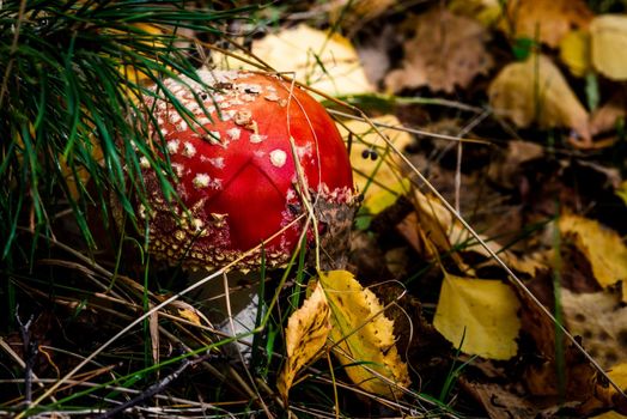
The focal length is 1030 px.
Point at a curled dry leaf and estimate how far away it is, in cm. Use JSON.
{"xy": [454, 237], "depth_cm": 47.3}
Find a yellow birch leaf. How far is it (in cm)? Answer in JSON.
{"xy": [363, 336], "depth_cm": 36.7}
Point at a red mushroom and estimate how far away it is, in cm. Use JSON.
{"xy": [243, 169], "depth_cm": 36.3}
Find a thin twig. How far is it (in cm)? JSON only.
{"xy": [26, 354], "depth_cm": 34.1}
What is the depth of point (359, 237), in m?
0.460
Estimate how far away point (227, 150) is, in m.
0.363
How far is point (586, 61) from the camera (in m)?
0.630
